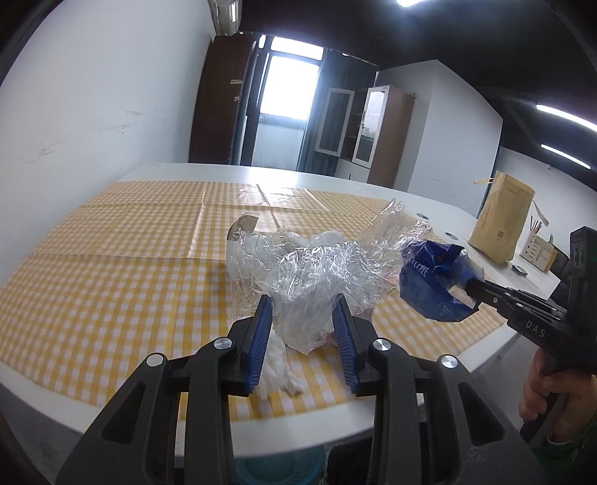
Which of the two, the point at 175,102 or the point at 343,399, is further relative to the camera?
the point at 175,102

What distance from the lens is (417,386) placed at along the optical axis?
62 mm

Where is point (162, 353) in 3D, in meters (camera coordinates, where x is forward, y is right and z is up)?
(0.197, -0.151, -0.115)

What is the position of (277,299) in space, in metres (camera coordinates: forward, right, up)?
(0.124, -0.013, -0.028)

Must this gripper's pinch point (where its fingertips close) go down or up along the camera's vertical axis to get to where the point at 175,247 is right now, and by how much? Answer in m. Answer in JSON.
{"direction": "up", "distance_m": 0.034}

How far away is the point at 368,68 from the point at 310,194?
3482mm

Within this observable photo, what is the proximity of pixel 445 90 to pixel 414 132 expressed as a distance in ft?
2.500

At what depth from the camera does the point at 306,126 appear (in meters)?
3.164

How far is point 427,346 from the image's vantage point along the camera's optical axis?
0.278 meters

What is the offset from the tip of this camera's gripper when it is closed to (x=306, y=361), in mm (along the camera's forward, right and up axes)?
(106, 6, -94)

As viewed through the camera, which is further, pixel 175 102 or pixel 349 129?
pixel 349 129

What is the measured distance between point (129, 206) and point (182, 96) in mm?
1497

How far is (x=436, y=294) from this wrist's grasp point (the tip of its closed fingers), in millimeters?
136

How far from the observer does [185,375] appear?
0.063 metres

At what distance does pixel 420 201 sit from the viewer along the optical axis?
1290 mm

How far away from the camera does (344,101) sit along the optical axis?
9.450 ft

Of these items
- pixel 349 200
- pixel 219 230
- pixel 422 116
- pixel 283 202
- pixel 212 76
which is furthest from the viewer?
pixel 422 116

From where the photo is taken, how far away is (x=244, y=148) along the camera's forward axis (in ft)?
10.526

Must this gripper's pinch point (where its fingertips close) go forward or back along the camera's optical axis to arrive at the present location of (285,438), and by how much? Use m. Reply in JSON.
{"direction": "forward", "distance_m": 0.021}

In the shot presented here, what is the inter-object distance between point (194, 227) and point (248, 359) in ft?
1.460

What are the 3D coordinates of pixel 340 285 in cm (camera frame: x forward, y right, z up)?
(12.9, 2.2, -2.2)

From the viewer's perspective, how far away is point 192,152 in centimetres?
209.6

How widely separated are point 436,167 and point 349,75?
1.974 meters

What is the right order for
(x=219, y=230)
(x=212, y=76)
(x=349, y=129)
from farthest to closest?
(x=349, y=129) > (x=212, y=76) > (x=219, y=230)

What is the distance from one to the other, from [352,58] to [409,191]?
2388 mm

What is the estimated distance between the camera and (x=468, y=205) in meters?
2.772

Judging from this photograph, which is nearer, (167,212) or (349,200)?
(167,212)
